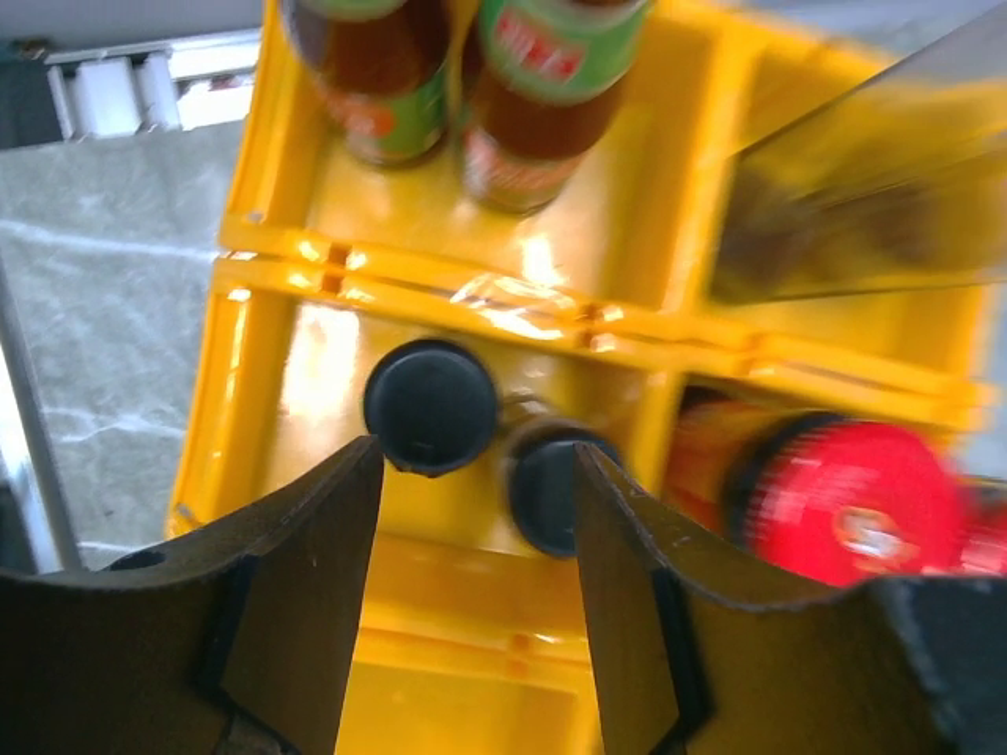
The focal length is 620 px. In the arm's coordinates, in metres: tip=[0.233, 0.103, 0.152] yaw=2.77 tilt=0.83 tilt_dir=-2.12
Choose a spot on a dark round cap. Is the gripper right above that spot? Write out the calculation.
Dark round cap: pixel (428, 394)
Where the gripper would land: (460, 433)
Gap right in the picture ≈ -0.009 m
Gap up in the picture ≈ 0.013 m
Picture right, in the arm's axes = (cos(yaw), sin(yaw)) = (cos(2.77), sin(2.77)) = (-0.932, 0.363)
Picture up, in the arm's axes = (-sin(yaw), cos(yaw)) = (-0.363, -0.932)
Move = gap right * picture right + gap up * picture up = -0.009 * (-0.932, 0.363) + 0.013 * (-0.363, -0.932) = (0.004, -0.015) m
New position = tip + move = (0.233, 0.103) + (0.004, -0.015) = (0.237, 0.088) m
Length of the move = sqrt(0.004^2 + (-0.015)^2) = 0.016 m
Lined up (within 0.02 m)? 0.016 < 0.02, so yes
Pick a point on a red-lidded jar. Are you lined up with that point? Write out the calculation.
Red-lidded jar: pixel (841, 499)
Where the gripper would land: (460, 433)
Gap right in the picture ≈ 0.105 m
Gap up in the picture ≈ -0.016 m
Picture right, in the arm's axes = (cos(yaw), sin(yaw)) = (cos(2.77), sin(2.77)) = (-0.932, 0.363)
Picture up, in the arm's axes = (-sin(yaw), cos(yaw)) = (-0.363, -0.932)
Move = gap right * picture right + gap up * picture up = 0.105 * (-0.932, 0.363) + (-0.016) * (-0.363, -0.932) = (-0.092, 0.053) m
New position = tip + move = (0.233, 0.103) + (-0.092, 0.053) = (0.141, 0.156) m
Length of the move = sqrt((-0.092)^2 + 0.053^2) = 0.106 m
Lined up (within 0.02 m)? 0.106 >= 0.02, so no
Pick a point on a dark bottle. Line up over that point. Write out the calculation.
Dark bottle: pixel (546, 63)
Where the gripper would land: (460, 433)
Gap right in the picture ≈ 0.016 m
Gap up in the picture ≈ 0.094 m
Picture right, in the arm's axes = (cos(yaw), sin(yaw)) = (cos(2.77), sin(2.77)) = (-0.932, 0.363)
Picture up, in the arm's axes = (-sin(yaw), cos(yaw)) = (-0.363, -0.932)
Move = gap right * picture right + gap up * picture up = 0.016 * (-0.932, 0.363) + 0.094 * (-0.363, -0.932) = (-0.049, -0.082) m
New position = tip + move = (0.233, 0.103) + (-0.049, -0.082) = (0.184, 0.021) m
Length of the move = sqrt((-0.049)^2 + (-0.082)^2) = 0.096 m
Lined up before the move (within 0.02 m)? 0.096 >= 0.02, so no
